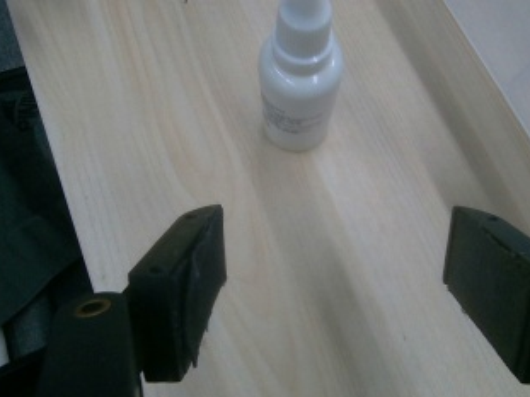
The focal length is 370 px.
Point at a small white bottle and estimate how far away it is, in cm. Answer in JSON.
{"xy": [300, 55], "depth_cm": 11.7}
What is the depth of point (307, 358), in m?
0.153
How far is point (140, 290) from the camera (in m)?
0.068
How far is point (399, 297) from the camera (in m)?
0.161
